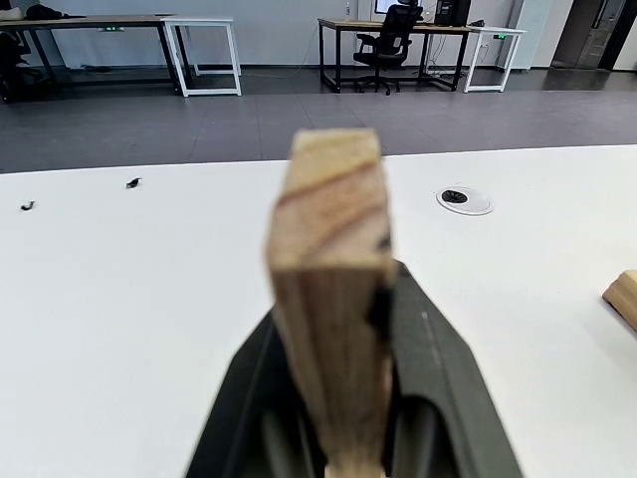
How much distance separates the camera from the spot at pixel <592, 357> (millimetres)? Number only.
178
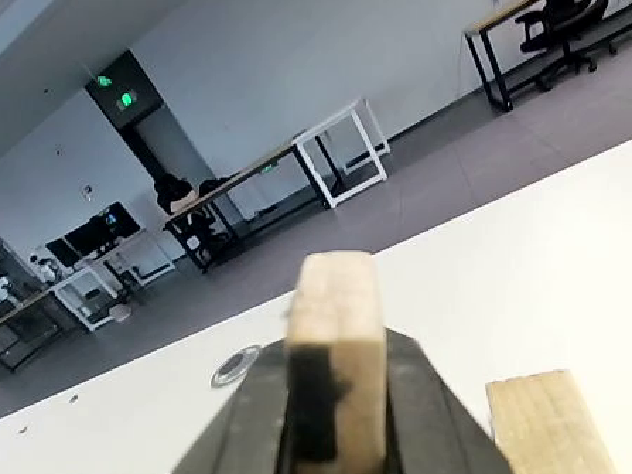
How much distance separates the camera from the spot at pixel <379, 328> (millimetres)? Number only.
63
